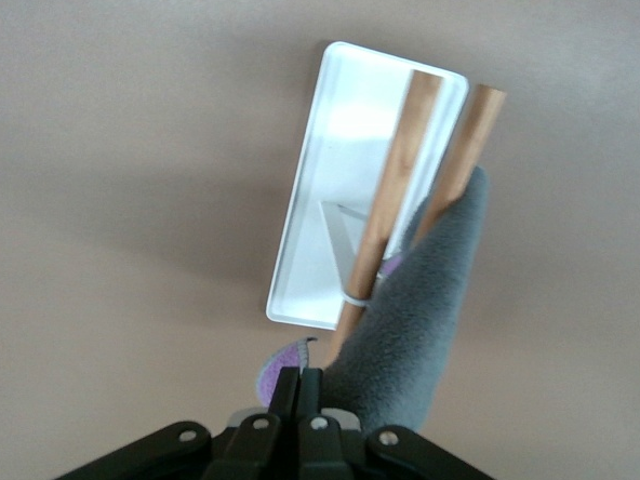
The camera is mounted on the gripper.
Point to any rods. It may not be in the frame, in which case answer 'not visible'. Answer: (394,178)
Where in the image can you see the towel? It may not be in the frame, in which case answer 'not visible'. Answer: (415,309)
